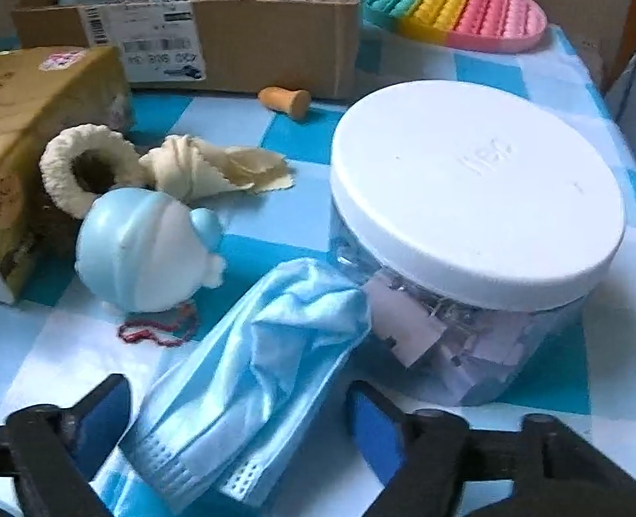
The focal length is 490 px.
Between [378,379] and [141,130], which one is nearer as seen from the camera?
[378,379]

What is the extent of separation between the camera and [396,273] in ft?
0.433

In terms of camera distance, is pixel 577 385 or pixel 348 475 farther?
pixel 577 385

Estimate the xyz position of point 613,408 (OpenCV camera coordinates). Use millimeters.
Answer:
(120, 57, 166)

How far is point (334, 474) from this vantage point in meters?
0.150

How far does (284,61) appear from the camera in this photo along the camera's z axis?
0.893 feet

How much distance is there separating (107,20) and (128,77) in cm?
4.3

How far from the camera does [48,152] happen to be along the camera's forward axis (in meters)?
0.171

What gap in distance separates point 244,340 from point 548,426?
83mm

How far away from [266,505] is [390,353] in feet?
0.210

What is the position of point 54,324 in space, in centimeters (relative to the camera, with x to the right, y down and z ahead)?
(-10.7, 2.7, 18.2)

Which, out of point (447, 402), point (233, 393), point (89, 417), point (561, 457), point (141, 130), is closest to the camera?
point (561, 457)

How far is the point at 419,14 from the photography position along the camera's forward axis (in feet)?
1.232

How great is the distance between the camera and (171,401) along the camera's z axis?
5.12 inches

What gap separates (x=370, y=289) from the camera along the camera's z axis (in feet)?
0.492

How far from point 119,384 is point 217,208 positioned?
0.393ft

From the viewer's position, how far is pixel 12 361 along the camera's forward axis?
0.556 ft

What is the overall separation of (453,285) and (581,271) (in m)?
0.036

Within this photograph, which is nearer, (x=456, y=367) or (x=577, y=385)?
(x=456, y=367)

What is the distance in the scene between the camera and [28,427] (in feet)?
0.260

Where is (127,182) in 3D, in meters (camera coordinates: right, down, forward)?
(-0.081, -0.033, 0.201)

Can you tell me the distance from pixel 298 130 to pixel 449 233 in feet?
0.549

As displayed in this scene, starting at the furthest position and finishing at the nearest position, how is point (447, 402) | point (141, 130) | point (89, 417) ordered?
1. point (141, 130)
2. point (447, 402)
3. point (89, 417)
